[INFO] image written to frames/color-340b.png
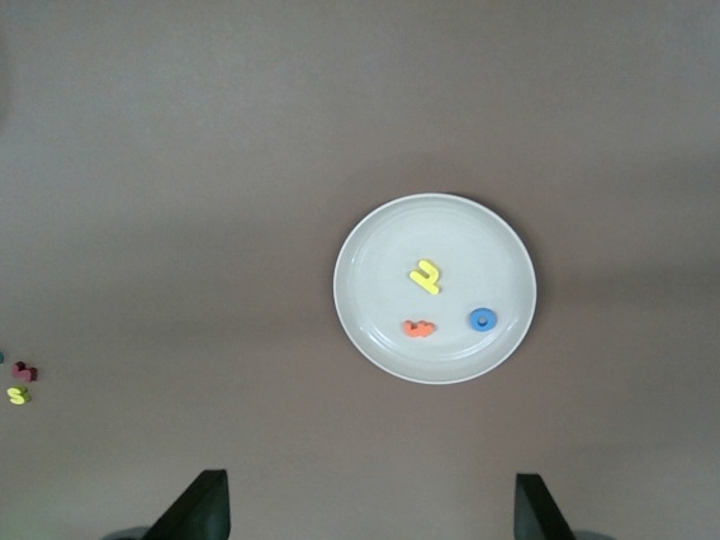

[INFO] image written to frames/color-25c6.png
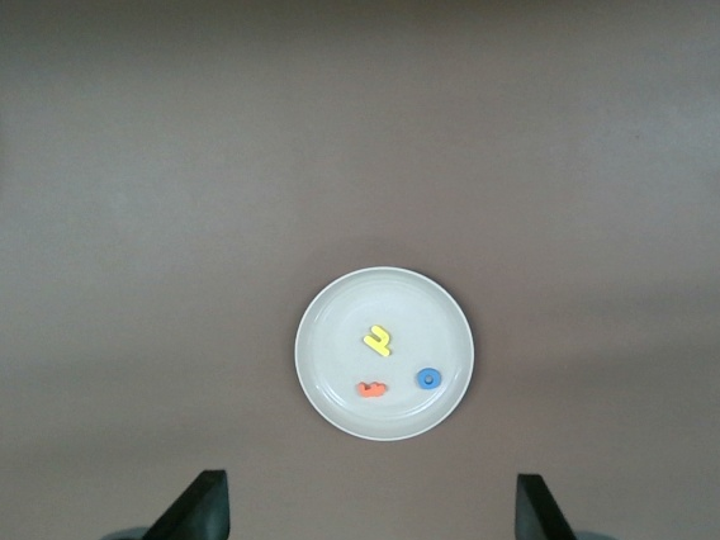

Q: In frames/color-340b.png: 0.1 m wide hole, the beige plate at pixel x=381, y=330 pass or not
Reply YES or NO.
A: NO
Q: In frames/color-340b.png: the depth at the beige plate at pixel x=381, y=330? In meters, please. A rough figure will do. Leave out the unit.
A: 0.52
